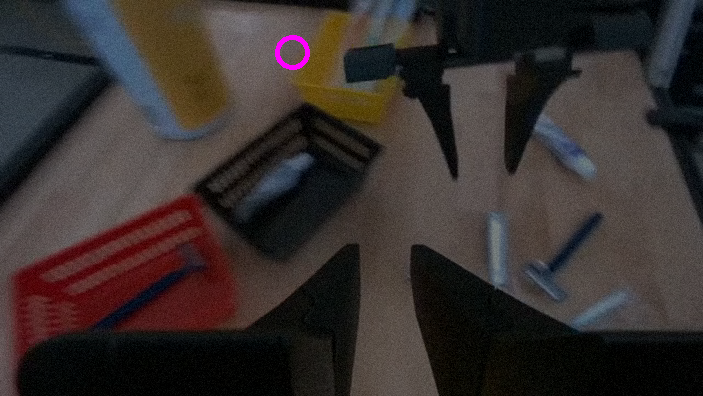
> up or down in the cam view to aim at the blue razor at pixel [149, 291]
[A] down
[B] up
[A] down
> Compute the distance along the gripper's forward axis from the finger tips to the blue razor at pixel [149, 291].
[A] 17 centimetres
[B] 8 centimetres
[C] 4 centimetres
[A] 17 centimetres
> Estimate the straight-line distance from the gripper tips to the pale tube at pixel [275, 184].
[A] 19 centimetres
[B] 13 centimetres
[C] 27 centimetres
[C] 27 centimetres
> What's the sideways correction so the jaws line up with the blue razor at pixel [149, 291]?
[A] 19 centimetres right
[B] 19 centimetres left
[B] 19 centimetres left
